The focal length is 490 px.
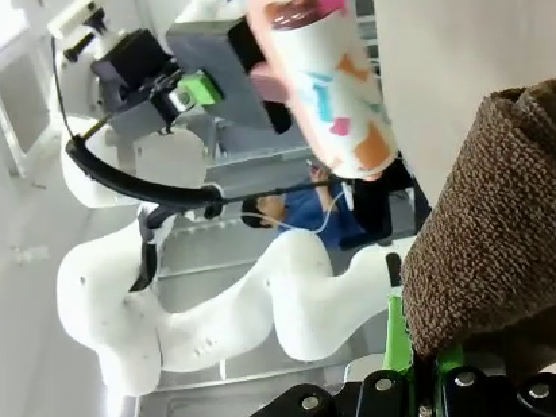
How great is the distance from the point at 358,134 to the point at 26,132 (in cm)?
295.0

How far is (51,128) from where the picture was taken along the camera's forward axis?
3.03m

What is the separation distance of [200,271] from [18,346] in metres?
2.08

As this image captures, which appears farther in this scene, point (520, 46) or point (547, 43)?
point (520, 46)

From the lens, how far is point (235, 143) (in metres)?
5.75

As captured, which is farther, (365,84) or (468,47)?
(468,47)

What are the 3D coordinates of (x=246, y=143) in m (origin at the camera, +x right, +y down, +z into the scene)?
(-0.379, -0.756, 5.738)

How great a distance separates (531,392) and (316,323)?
2.106 feet

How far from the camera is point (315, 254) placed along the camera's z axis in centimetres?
80.5

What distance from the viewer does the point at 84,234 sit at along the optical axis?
128.58 inches

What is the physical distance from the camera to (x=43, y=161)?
2867mm

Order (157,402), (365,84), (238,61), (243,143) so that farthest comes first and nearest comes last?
(243,143) > (157,402) > (238,61) > (365,84)

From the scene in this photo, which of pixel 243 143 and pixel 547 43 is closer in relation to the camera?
pixel 547 43

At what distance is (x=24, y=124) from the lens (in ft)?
8.84

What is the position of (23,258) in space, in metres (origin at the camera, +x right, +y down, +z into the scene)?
(-1.339, 0.272, 2.350)

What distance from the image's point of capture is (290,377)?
3339 millimetres

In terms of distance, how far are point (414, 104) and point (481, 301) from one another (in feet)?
1.83

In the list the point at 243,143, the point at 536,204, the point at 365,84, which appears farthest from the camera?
the point at 243,143

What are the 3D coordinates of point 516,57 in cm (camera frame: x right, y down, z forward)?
(16.8, -10.7, 30.9)

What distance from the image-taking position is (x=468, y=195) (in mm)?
107

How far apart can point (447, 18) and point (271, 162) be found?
4996 mm

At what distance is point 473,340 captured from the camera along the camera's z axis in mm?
112

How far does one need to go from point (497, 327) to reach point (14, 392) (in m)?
2.59
